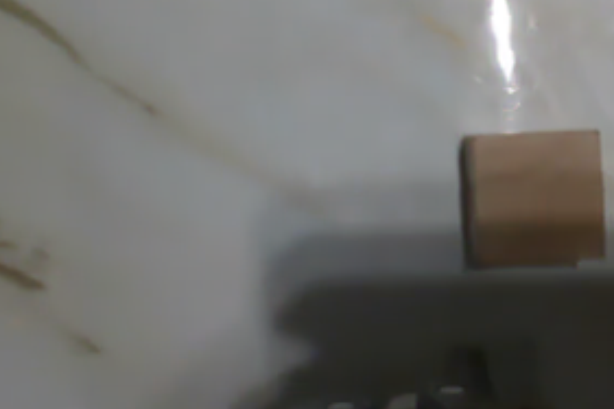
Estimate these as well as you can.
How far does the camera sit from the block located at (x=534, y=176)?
That's 22.2 centimeters.

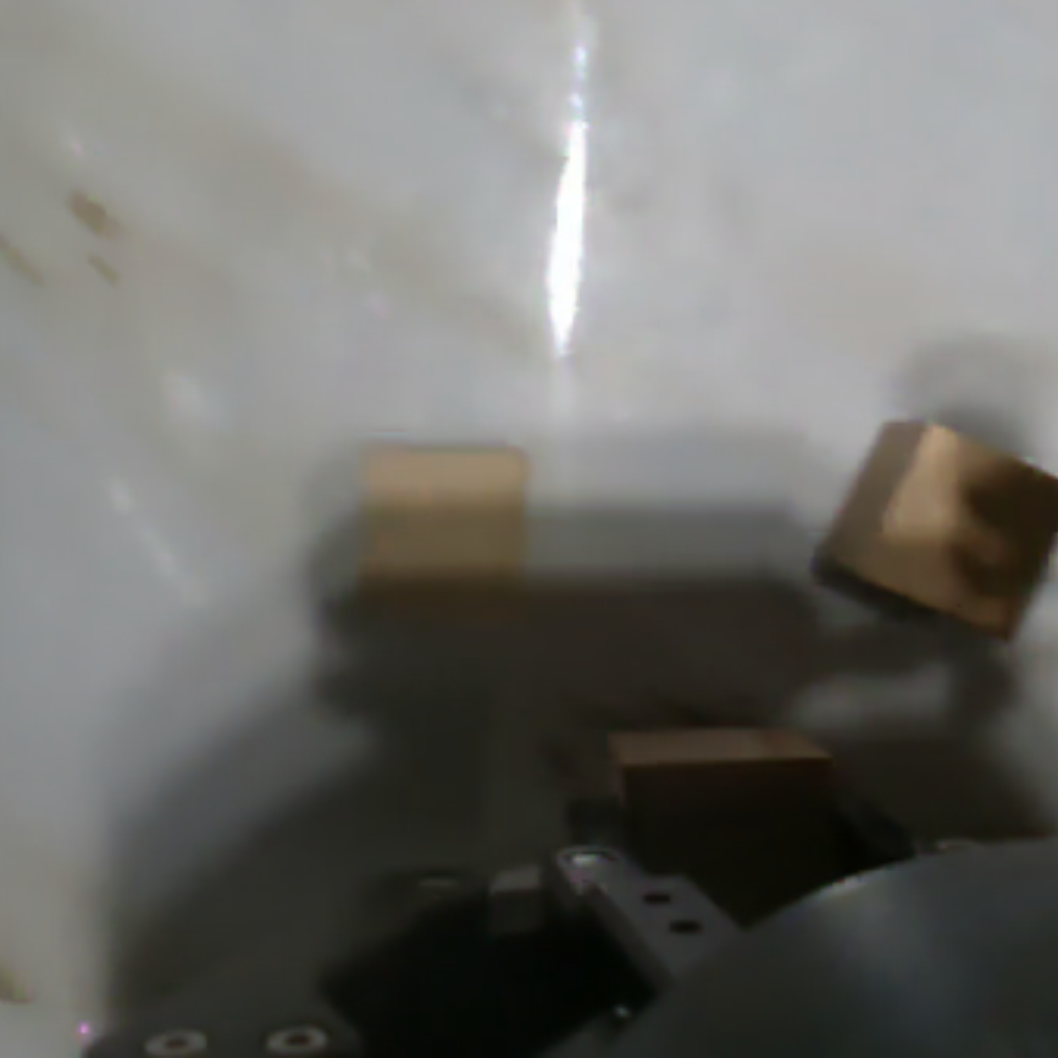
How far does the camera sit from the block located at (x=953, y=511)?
That's 24.8 centimeters.

